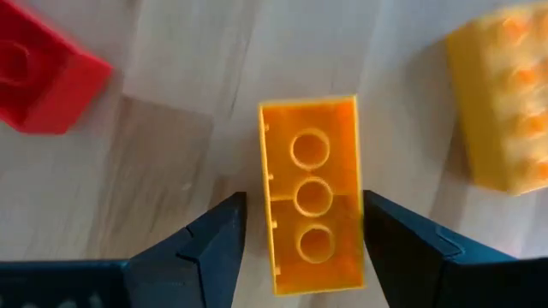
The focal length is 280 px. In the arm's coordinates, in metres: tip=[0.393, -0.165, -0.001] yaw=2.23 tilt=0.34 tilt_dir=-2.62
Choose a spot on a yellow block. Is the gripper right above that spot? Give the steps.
Yellow block: pixel (505, 103)
Going straight down, the gripper lands at: (306, 202)
Error right in the picture ≈ 0.067 m
Error up in the picture ≈ 0.038 m
Picture right, in the arm's axes = (cos(yaw), sin(yaw)) = (cos(2.23), sin(2.23)) = (-0.612, 0.790)
Picture up, in the arm's axes = (-sin(yaw), cos(yaw)) = (-0.790, -0.612)
Move = error right · picture right + error up · picture up = 0.067 · (-0.612, 0.790) + 0.038 · (-0.790, -0.612) = (-0.071, 0.030) m
Target = tip + move = (0.393, -0.165) + (-0.071, 0.030) = (0.322, -0.135) m
Distance to move = √((-0.071)² + 0.030²) = 0.077 m
Lined up (within 0.02 m)? 0.077 ≥ 0.02, so no
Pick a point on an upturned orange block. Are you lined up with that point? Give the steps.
Upturned orange block: pixel (312, 192)
Going straight down, the gripper lands at: (306, 202)
Error right in the picture ≈ 0.000 m
Error up in the picture ≈ 0.006 m
Picture right, in the arm's axes = (cos(yaw), sin(yaw)) = (cos(2.23), sin(2.23)) = (-0.612, 0.790)
Picture up, in the arm's axes = (-sin(yaw), cos(yaw)) = (-0.790, -0.612)
Move = error right · picture right + error up · picture up = 0.000 · (-0.612, 0.790) + 0.006 · (-0.790, -0.612) = (-0.005, -0.004) m
Target = tip + move = (0.393, -0.165) + (-0.005, -0.004) = (0.388, -0.169) m
Distance to move = √((-0.005)² + (-0.004)²) = 0.006 m
Lined up (within 0.02 m)? 0.006 < 0.02, so yes
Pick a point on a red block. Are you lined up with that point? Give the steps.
Red block: pixel (43, 81)
Going straight down, the gripper lands at: (306, 202)
Error right in the picture ≈ -0.087 m
Error up in the picture ≈ 0.042 m
Picture right, in the arm's axes = (cos(yaw), sin(yaw)) = (cos(2.23), sin(2.23)) = (-0.612, 0.790)
Picture up, in the arm's axes = (-sin(yaw), cos(yaw)) = (-0.790, -0.612)
Move = error right · picture right + error up · picture up = -0.087 · (-0.612, 0.790) + 0.042 · (-0.790, -0.612) = (0.020, -0.094) m
Target = tip + move = (0.393, -0.165) + (0.020, -0.094) = (0.413, -0.259) m
Distance to move = √(0.020² + (-0.094)²) = 0.096 m
Lined up (within 0.02 m)? 0.096 ≥ 0.02, so no
